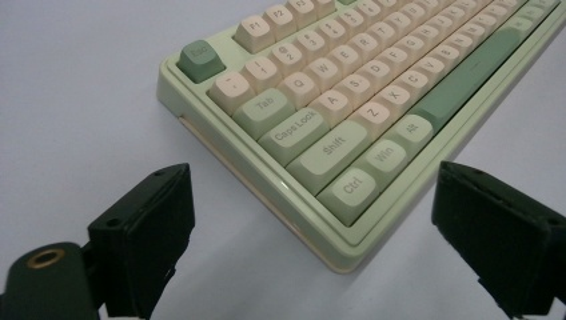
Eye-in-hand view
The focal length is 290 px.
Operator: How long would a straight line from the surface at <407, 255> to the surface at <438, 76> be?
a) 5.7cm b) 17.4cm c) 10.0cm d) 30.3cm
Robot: c)
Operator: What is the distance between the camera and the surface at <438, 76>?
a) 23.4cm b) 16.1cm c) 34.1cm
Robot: b)
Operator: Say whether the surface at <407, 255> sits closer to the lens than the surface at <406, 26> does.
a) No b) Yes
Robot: b)
